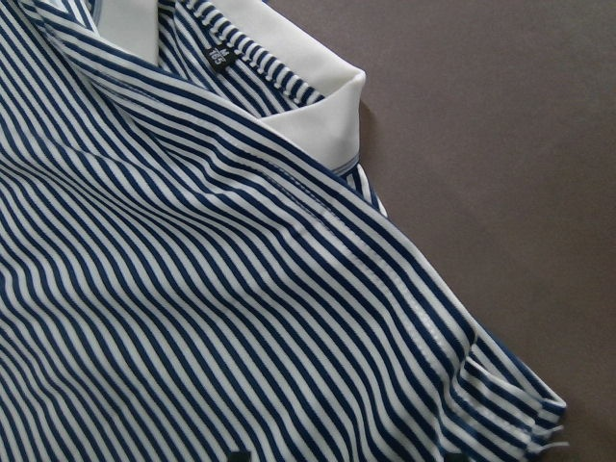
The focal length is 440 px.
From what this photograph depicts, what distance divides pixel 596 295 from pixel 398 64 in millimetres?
134

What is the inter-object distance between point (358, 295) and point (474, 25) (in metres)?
0.143

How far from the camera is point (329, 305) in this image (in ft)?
0.609

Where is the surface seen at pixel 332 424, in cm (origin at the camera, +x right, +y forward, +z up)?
(0.9, 17.8, -7.8)

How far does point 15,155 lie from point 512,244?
240 millimetres

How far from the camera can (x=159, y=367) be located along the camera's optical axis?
0.197 metres

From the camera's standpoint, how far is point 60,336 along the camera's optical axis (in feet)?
0.684

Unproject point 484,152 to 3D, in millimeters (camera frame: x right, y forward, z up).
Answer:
(78, 199, 34)

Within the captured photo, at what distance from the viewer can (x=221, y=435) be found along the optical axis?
18.7 cm

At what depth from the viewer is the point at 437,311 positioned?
6.76 inches

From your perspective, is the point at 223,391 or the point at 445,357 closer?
the point at 445,357

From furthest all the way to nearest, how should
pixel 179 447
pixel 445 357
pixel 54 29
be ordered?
pixel 54 29 > pixel 179 447 > pixel 445 357

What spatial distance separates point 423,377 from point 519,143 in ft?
0.361

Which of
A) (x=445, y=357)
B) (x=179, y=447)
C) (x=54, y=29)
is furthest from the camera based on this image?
(x=54, y=29)

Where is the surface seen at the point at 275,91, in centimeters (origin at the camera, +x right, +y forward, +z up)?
(-1.6, 21.9, 6.8)

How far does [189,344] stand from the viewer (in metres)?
0.198

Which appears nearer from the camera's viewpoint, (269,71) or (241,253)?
(241,253)

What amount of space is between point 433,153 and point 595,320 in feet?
0.308

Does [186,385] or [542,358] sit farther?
[186,385]

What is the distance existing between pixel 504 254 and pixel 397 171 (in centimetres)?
5.9

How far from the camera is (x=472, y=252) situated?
189 millimetres

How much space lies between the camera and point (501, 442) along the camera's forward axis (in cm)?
16.5

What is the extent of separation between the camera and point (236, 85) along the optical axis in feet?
0.757
